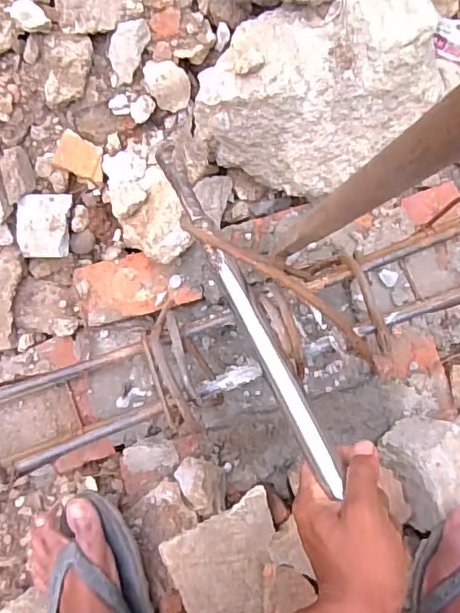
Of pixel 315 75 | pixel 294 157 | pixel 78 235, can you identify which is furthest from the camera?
pixel 78 235

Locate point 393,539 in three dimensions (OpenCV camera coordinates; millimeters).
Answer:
(114, 161, 387)

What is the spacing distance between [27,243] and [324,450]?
1.329ft

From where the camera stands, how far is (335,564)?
15.11 inches

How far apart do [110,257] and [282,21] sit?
33.6cm

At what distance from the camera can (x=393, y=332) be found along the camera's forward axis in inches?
25.43

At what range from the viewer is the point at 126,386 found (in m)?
0.657

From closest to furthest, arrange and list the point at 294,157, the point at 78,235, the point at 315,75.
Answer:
the point at 315,75 < the point at 294,157 < the point at 78,235

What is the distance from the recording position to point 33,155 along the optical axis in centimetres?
61.8

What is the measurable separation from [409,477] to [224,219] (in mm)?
365

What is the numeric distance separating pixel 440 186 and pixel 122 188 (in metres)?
0.388

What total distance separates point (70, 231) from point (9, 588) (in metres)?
0.420

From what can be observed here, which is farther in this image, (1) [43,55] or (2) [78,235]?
(2) [78,235]

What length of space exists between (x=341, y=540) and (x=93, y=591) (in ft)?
0.948

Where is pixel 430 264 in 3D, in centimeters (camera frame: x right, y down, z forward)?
(24.3, -5.2, 64.8)

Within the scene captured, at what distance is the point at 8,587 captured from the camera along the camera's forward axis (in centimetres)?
64.3

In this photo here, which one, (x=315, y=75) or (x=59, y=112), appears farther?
(x=59, y=112)

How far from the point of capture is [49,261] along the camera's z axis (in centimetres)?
64.9

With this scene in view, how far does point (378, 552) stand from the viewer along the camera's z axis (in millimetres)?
376

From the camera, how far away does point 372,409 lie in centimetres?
63.9

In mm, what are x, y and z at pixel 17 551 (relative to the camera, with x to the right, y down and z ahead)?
(-256, 293, 665)

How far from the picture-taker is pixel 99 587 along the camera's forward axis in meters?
0.545
